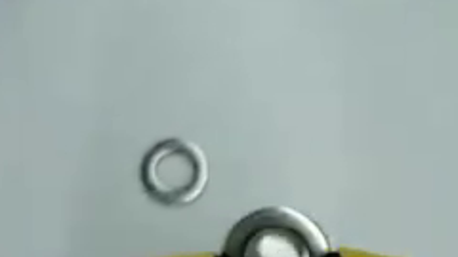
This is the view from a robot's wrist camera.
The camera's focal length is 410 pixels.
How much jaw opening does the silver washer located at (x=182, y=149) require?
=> approximately 3.7 cm
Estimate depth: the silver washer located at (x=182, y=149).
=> approximately 21.7 cm
